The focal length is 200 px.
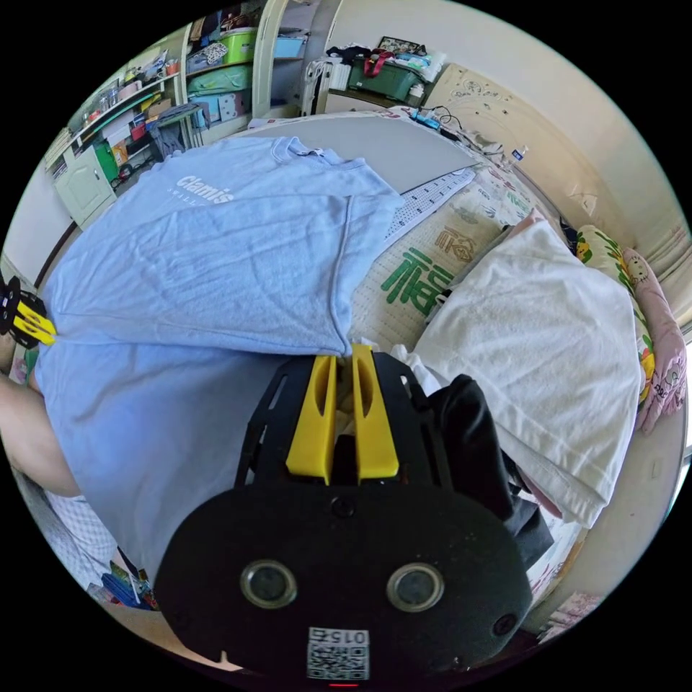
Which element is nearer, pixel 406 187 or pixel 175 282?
pixel 175 282

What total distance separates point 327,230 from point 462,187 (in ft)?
2.050

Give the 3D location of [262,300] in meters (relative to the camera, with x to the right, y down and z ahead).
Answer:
(-0.103, -0.063, 0.228)

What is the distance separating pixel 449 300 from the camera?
23.2cm

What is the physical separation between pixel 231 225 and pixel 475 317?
374 mm

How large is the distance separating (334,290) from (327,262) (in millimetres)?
56

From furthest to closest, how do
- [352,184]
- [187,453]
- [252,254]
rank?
[352,184] → [252,254] → [187,453]

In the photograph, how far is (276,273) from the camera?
243 mm

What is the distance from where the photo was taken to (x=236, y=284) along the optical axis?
228 millimetres

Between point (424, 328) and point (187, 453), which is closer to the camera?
point (187, 453)

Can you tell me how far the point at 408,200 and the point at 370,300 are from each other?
0.306 m

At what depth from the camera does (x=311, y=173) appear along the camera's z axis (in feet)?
1.093

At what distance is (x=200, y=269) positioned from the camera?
8.85 inches

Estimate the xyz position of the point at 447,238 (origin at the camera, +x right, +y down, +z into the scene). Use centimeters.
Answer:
(21.8, -24.9, 37.8)

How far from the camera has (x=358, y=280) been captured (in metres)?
0.263

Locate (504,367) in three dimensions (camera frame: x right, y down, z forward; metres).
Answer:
(0.177, 0.018, 0.192)

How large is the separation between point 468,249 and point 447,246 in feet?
0.201

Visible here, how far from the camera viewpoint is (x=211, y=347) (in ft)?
0.664

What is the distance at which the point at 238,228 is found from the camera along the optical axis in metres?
0.255

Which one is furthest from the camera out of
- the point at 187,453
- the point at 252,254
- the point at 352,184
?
the point at 352,184

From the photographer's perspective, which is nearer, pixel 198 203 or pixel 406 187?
pixel 198 203

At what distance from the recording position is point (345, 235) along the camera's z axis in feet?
0.914

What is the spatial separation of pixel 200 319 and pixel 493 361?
0.344 meters
